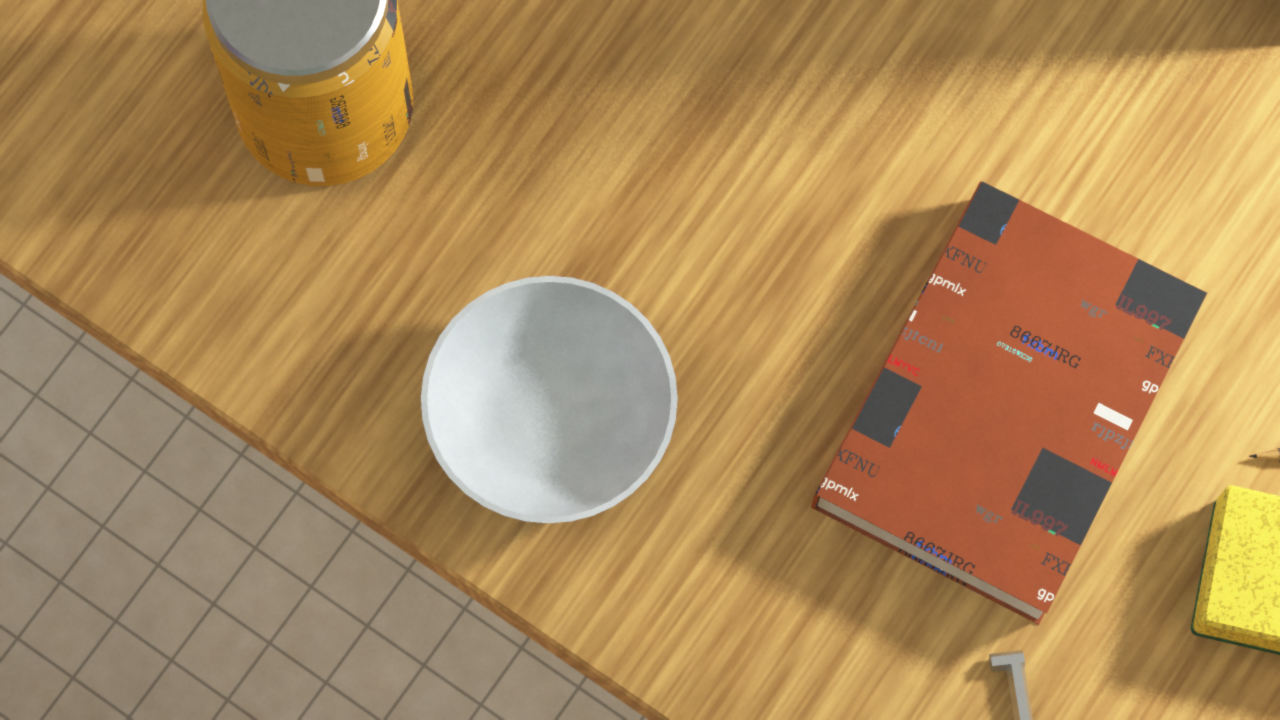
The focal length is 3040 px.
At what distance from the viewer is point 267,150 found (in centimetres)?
146.6

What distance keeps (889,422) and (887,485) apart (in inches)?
1.21

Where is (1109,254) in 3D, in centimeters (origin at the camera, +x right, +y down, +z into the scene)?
(22.7, -5.1, 146.7)

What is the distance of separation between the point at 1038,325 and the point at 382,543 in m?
0.753

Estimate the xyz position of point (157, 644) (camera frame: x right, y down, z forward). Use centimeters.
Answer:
(-33.0, 19.5, 207.6)

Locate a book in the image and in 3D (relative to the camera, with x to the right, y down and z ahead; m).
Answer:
(1009, 402), at (0.176, 0.020, 1.446)

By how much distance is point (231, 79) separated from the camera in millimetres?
1393

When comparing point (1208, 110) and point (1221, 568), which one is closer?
point (1221, 568)

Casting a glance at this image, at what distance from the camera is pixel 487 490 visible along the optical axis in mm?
1439

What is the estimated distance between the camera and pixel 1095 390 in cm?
144.8

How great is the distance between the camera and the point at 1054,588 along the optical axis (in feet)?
4.663

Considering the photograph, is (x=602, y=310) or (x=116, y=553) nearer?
(x=602, y=310)

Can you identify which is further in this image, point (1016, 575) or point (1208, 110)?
point (1208, 110)

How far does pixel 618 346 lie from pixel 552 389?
0.126 ft

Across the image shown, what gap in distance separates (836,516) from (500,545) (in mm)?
162

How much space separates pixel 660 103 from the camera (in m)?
1.516

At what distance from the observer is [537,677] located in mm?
2073

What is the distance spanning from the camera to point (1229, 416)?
1474mm
